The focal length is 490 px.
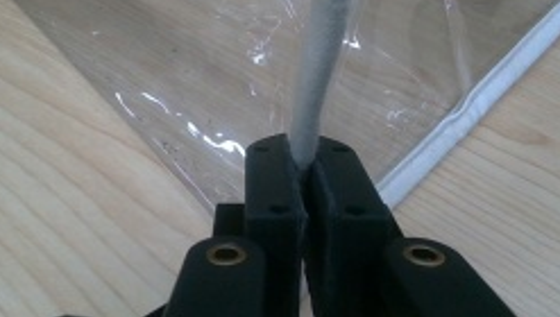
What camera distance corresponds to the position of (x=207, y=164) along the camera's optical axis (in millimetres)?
173

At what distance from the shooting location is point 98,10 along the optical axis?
0.686ft

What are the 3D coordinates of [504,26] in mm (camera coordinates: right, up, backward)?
(99, 59, -225)

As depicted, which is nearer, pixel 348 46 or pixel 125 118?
pixel 125 118

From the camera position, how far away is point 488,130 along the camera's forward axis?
192 mm

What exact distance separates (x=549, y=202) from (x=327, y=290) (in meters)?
0.130

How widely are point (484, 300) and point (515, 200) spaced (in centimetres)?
12.5

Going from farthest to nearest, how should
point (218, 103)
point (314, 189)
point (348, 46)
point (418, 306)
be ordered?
point (348, 46)
point (218, 103)
point (314, 189)
point (418, 306)

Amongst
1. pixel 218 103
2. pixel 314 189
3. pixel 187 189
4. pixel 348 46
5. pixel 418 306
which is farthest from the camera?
pixel 348 46

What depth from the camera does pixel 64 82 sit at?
0.612 ft

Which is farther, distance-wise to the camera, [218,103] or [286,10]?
[286,10]

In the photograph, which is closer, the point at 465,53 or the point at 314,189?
the point at 314,189

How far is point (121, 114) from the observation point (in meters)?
0.181

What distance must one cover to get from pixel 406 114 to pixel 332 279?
0.127m

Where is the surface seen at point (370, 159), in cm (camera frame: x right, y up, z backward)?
(3.2, 0.0, -18.1)

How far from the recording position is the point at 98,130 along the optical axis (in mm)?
176

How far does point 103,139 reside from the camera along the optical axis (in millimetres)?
174

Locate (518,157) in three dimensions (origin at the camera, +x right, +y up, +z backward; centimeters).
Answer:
(8.7, 0.0, -18.6)

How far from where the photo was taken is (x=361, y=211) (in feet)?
0.262

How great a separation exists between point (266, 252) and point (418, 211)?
0.104 metres

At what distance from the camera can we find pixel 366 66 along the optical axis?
0.205m

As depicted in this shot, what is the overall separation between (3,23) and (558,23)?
242mm

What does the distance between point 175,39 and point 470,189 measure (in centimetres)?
12.8
